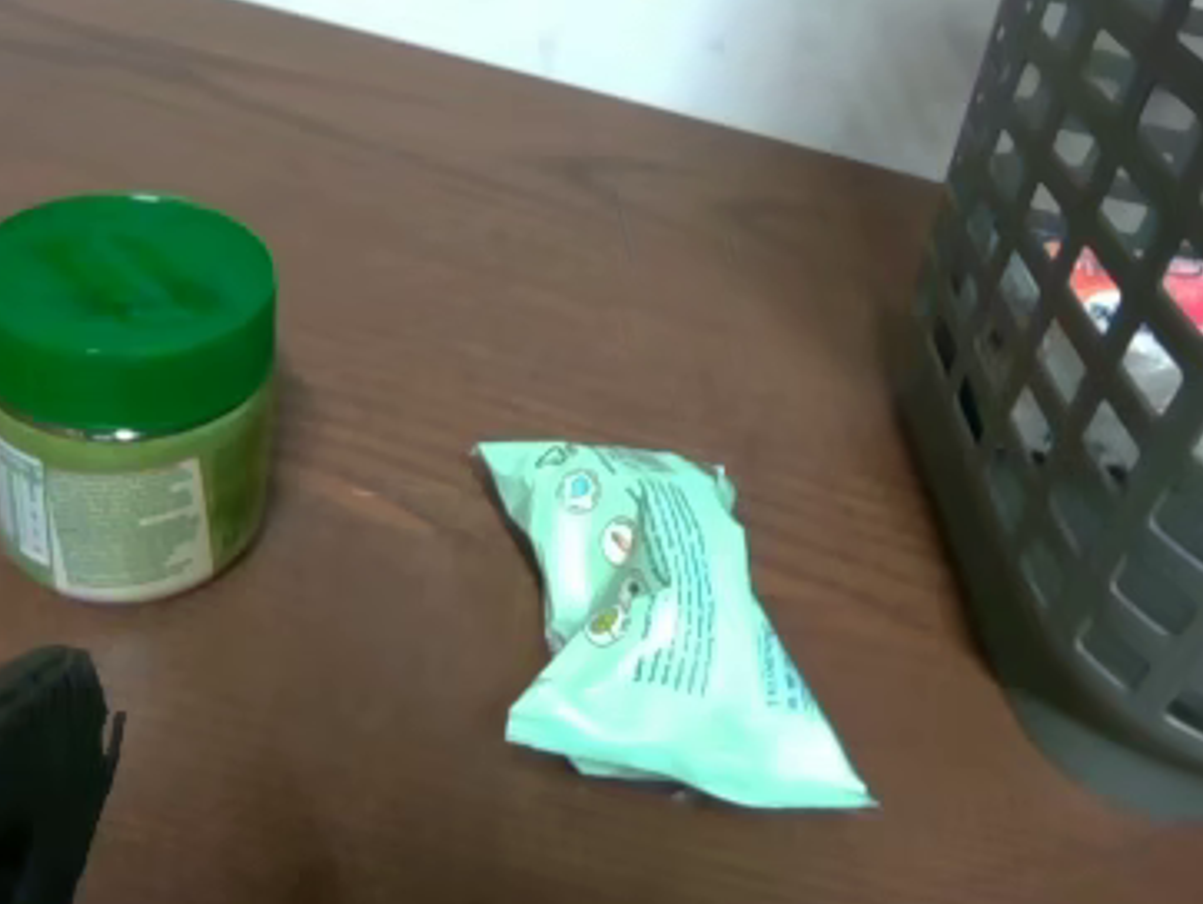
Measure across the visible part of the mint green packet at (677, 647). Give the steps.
Actual span ≈ 8.5 cm
Edge pixels: (659, 454), (691, 785)
Apparent span = √((691 − 659)² + (785 − 454)²) = 333 px
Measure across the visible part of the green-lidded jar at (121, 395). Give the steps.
Actual span ≈ 9.9 cm
Edge pixels: (121, 194), (121, 599)
Apparent span = 599 − 194 = 405 px
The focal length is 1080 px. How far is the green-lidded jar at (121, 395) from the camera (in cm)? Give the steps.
Distance from the camera = focal length × actual span / apparent span = 1080 × 9.9 / 405 = 26.4 cm
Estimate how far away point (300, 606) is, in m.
0.283
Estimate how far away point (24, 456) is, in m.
0.237
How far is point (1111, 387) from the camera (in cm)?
25.9
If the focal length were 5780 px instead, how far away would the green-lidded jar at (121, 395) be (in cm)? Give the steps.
Distance from the camera = focal length × actual span / apparent span = 5780 × 9.9 / 405 = 141.3 cm
